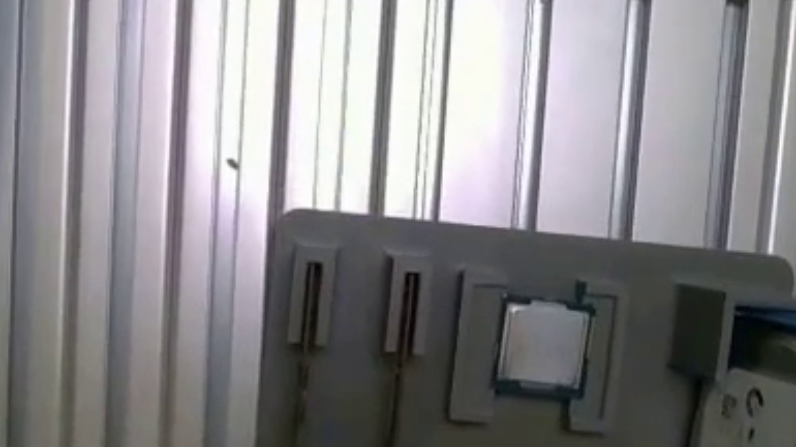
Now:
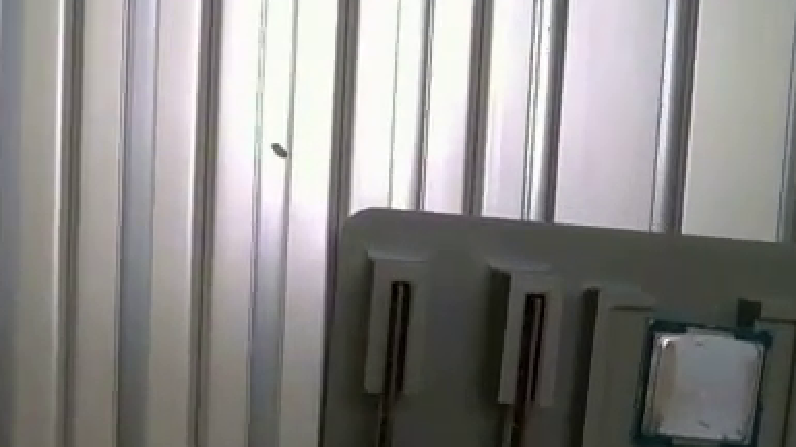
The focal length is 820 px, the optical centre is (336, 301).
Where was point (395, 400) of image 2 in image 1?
[309, 351]
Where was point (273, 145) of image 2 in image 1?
[228, 160]
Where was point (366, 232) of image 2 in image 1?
[294, 226]
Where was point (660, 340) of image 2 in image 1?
[511, 309]
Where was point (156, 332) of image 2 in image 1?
[137, 299]
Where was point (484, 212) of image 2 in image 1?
[386, 212]
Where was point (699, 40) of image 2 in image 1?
[549, 84]
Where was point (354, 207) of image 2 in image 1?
[287, 208]
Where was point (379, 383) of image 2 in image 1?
[297, 338]
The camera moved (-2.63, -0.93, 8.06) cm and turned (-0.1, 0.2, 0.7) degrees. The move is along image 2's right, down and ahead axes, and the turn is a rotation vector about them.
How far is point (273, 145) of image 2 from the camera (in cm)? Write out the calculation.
Match in image 1: (228, 160)
Lens distortion: small
With the camera's turn undone = (228, 160) rotated by (0.1, -0.2, -0.7) degrees = (223, 160)
Disparity in x = 223 - 273 = -50 px
Pixels from centre = 223 - 336 = -113 px
Depth = (focal length * move right - pixels from centre * move ahead) / disparity = (820 * (-2.63) - (-113) * 8.06) / (-50) = (-2156.6 - (-910.78)) / (-50) = -1245.82 / (-50) = 24.9 cm
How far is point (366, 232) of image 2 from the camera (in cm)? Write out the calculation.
Match in image 1: (294, 226)
Lens distortion: small
With the camera's turn undone = (294, 226) rotated by (0.1, -0.2, -0.7) degrees = (290, 225)
Disparity in x = 290 - 366 = -76 px
Pixels from centre = 290 - 336 = -46 px
Depth = (focal length * move right - pixels from centre * move ahead) / disparity = (820 * (-2.63) - (-46) * 8.06) / (-76) = (-2156.6 - (-370.76)) / (-76) = -1785.84 / (-76) = 23.5 cm
